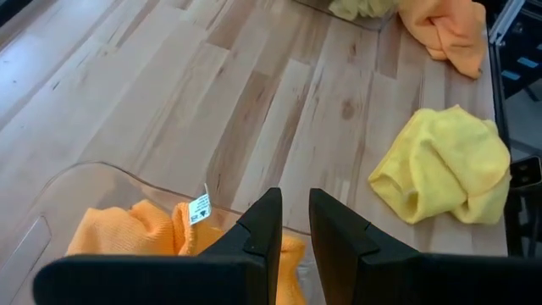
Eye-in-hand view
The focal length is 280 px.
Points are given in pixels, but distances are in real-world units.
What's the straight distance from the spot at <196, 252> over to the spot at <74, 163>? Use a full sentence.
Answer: Going straight from the spot at <196, 252> to the spot at <74, 163> covers 0.197 m.
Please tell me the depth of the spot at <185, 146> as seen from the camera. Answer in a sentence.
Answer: The distance from the camera to the spot at <185, 146> comes out to 0.335 m.
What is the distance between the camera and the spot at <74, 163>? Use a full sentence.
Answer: From the viewpoint of this photo, the spot at <74, 163> is 0.302 m away.
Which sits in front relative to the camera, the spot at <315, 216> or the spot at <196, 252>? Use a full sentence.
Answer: Depth-wise, of the spot at <315, 216> and the spot at <196, 252>, the nearer is the spot at <315, 216>.
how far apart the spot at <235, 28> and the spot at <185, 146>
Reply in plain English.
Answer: Straight-line distance, the spot at <235, 28> to the spot at <185, 146>: 0.220 m.
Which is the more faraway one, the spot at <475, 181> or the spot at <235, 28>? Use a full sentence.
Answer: In this photo, of the spot at <475, 181> and the spot at <235, 28>, the more distant one is the spot at <235, 28>.
